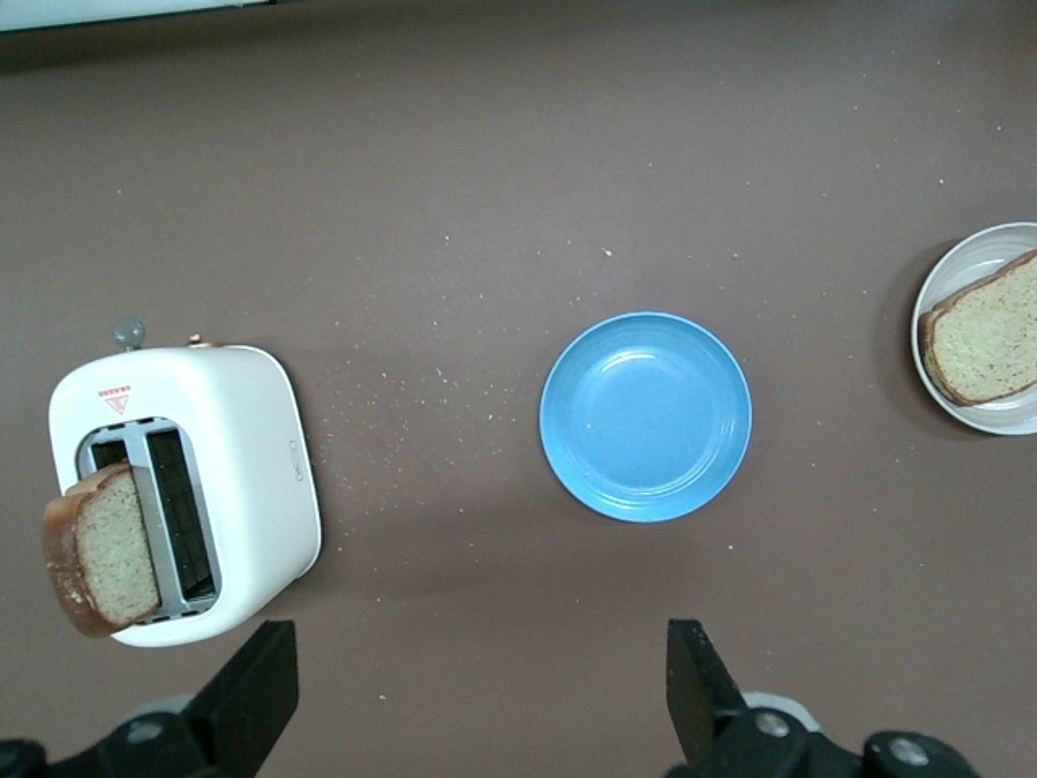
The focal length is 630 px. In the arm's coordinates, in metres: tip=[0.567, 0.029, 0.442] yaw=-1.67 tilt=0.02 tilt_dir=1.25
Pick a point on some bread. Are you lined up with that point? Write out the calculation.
Bread: pixel (94, 538)
Spot straight below the gripper: (524, 421)
Gap right in the picture ≈ -0.279 m
Gap up in the picture ≈ -0.047 m
Picture right, in the arm's axes = (cos(yaw), sin(yaw)) = (cos(-1.67), sin(-1.67)) = (-0.099, -0.995)
Picture up, in the arm's axes = (-sin(yaw), cos(yaw)) = (0.995, -0.099)
Move = gap right * picture right + gap up * picture up = -0.279 * (-0.099, -0.995) + (-0.047) * (0.995, -0.099) = (-0.019, 0.282) m
Goal = tip + move = (0.567, 0.029) + (-0.019, 0.282) = (0.548, 0.311) m
Length of the move = sqrt((-0.019)^2 + 0.282^2) = 0.283 m
Lined up (within 0.02 m)? 0.283 >= 0.02, so no
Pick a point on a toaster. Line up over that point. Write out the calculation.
Toaster: pixel (203, 422)
Spot straight below the gripper: (524, 421)
Gap right in the picture ≈ -0.229 m
Gap up in the picture ≈ 0.023 m
Picture right, in the arm's axes = (cos(yaw), sin(yaw)) = (cos(-1.67), sin(-1.67)) = (-0.099, -0.995)
Picture up, in the arm's axes = (-sin(yaw), cos(yaw)) = (0.995, -0.099)
Move = gap right * picture right + gap up * picture up = -0.229 * (-0.099, -0.995) + 0.023 * (0.995, -0.099) = (0.046, 0.226) m
Goal = tip + move = (0.567, 0.029) + (0.046, 0.226) = (0.613, 0.255) m
Length of the move = sqrt(0.046^2 + 0.226^2) = 0.231 m
Lined up before moving (within 0.02 m)? 0.231 >= 0.02, so no
